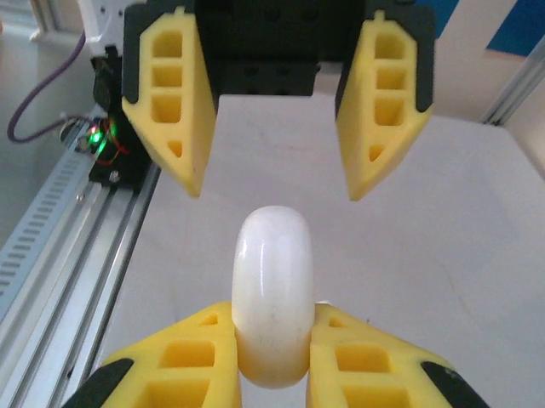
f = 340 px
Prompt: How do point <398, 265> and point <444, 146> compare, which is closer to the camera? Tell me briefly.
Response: Point <398, 265>.

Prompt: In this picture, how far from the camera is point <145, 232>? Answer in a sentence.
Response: The camera is 410 millimeters from point <145, 232>.

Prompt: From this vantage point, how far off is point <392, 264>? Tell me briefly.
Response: 446 millimeters from the camera.

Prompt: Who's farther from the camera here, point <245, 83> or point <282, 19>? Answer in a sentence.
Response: It would be point <245, 83>.

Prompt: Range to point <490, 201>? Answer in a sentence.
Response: Point <490, 201> sits about 573 millimeters away.

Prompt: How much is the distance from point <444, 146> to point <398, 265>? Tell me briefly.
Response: 336 millimeters

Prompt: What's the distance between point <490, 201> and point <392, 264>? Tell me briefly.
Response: About 267 millimeters, straight-line.

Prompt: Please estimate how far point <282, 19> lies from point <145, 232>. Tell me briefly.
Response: ~334 millimeters

